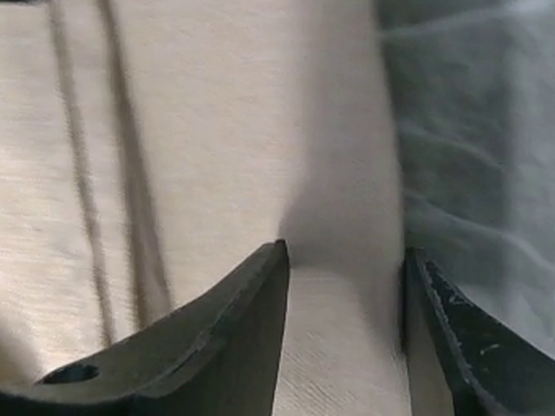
the point at (294, 296) camera distance = 16 centimeters.
the point at (461, 132) camera range = 14 centimeters.
the point at (339, 413) or the point at (130, 381) nearer camera = The point at (130, 381).
camera range to the napkin near (210, 52) = 14 centimeters.
the point at (257, 220) depth estimate = 16 centimeters.
est. distance the point at (339, 413) to the napkin near (210, 52) = 10 centimeters.
the point at (482, 166) depth (from camera) = 14 centimeters.
